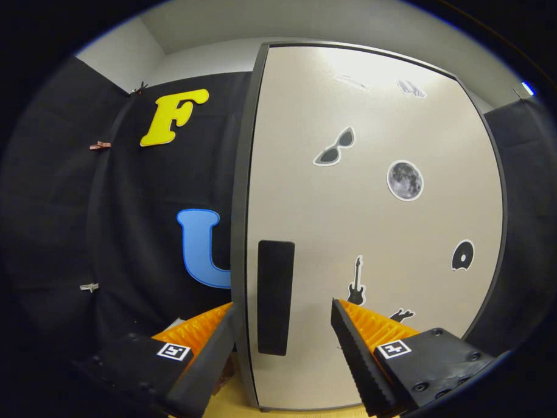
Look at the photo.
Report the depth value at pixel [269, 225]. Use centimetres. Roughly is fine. approx. 19 centimetres
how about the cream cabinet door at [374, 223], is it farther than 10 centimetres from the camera yes
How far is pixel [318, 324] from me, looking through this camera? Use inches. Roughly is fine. approx. 7 inches
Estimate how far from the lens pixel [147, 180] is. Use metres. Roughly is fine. approx. 0.65 metres
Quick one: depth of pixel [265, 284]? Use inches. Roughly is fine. approx. 7 inches
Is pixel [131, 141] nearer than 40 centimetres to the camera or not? no
